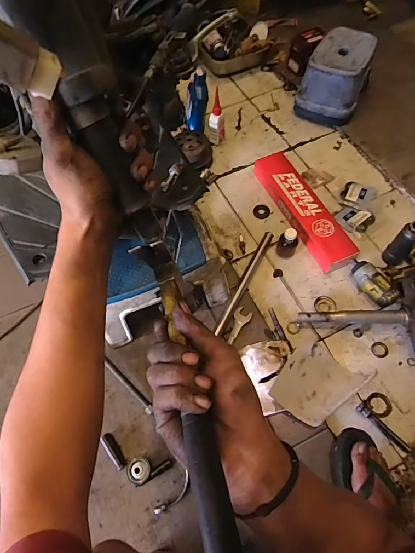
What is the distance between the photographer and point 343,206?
3.456ft

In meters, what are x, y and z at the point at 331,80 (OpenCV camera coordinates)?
(0.386, -0.609, 1.091)

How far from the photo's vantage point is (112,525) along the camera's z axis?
69.7 centimetres

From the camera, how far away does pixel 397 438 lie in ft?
2.462

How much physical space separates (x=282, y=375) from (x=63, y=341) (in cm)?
57.8

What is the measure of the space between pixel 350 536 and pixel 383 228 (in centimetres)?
90.5

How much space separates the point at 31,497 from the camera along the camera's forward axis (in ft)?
0.883

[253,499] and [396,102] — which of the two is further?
[396,102]

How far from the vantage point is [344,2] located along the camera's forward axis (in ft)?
5.037

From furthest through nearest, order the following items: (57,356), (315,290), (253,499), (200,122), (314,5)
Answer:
1. (314,5)
2. (200,122)
3. (315,290)
4. (57,356)
5. (253,499)

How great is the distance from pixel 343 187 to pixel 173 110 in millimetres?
622

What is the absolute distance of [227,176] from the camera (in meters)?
1.139

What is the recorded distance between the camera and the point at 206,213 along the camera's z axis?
1059mm

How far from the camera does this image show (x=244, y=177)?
1131 millimetres

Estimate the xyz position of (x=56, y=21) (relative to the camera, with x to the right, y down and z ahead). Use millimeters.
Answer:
(-106, -179, 246)

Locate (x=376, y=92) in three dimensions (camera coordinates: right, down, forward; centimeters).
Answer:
(63.0, -68.3, 130.4)

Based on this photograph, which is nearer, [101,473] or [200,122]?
[101,473]

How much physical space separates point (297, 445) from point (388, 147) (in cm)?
94.0

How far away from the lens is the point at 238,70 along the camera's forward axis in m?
1.365

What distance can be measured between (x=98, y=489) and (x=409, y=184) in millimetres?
1163

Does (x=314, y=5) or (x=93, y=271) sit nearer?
(x=93, y=271)

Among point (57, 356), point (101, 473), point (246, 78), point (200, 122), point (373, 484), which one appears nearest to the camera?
point (57, 356)

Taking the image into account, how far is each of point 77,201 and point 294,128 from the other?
1115mm
